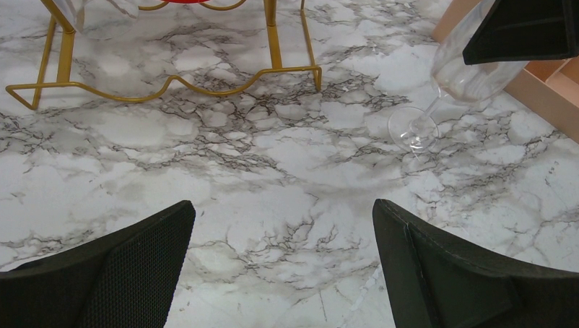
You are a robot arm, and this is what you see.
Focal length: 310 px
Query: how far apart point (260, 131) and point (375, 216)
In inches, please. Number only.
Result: 10.1
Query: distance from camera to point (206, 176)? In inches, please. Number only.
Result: 14.0
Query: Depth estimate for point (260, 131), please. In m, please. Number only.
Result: 0.384
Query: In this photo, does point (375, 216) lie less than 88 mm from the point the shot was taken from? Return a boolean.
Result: False
